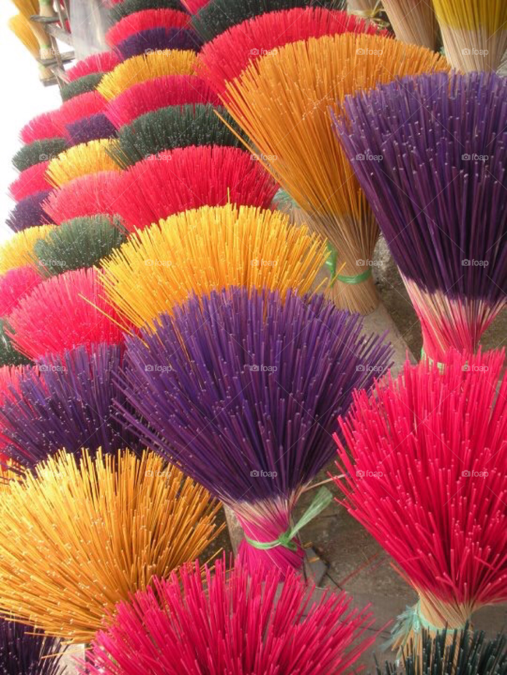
Straight-line distance, the purple incense stick bundle at (x=251, y=400) to the green plastic tie at (x=294, y=529): 0.2 metres.
Straight-line distance, point (x=36, y=459) to the yellow incense sticks at top at (x=311, y=138): 0.6 metres.
Straight-line distance, point (x=441, y=190) to point (x=379, y=152): 0.1 metres.
